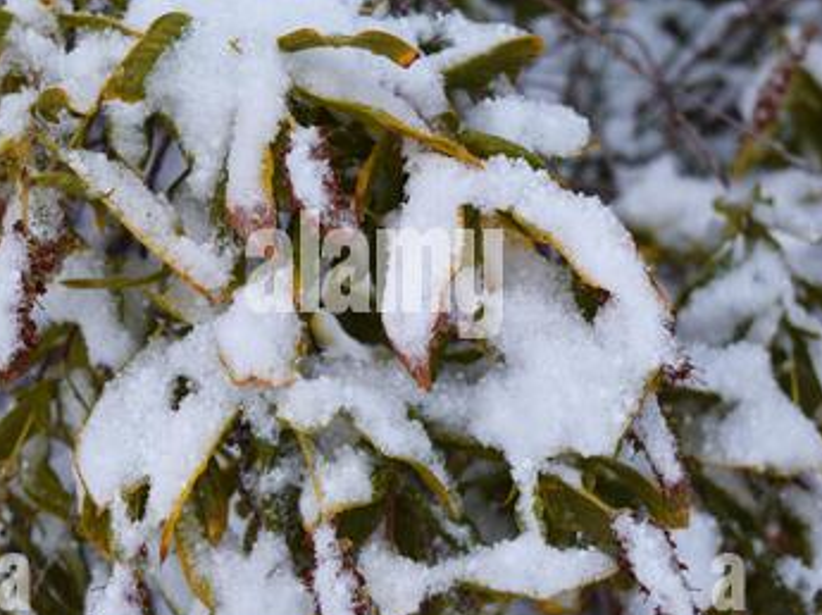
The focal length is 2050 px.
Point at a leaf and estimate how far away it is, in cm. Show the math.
Location: (391, 125)
Opposite edges: (296, 89), (480, 160)
Size in pixels = sqrt((480 - 296)^2 + (160 - 89)^2) = 197 px
Actual size ≈ 5.8 cm
Distance = focal length * actual size / size in pixels = 2050 * 5.8 / 197 = 60.4 cm
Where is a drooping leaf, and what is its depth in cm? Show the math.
Location: (353, 41)
Opposite edges: (277, 39), (418, 51)
Size in pixels = sqrt((418 - 277)^2 + (51 - 39)^2) = 142 px
Actual size ≈ 4.2 cm
Distance = focal length * actual size / size in pixels = 2050 * 4.2 / 142 = 60.6 cm
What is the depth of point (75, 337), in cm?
70.6
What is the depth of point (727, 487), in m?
0.79
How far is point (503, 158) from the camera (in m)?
0.62
